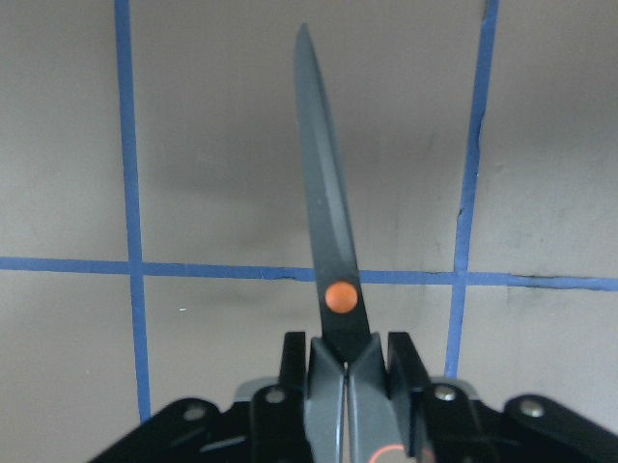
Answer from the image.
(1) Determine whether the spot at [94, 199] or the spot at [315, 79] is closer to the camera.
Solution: spot at [315, 79]
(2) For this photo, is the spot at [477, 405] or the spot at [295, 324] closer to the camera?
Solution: spot at [477, 405]
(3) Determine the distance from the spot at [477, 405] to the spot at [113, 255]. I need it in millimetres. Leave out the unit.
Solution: 291
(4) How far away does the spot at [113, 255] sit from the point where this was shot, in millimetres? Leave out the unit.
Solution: 334
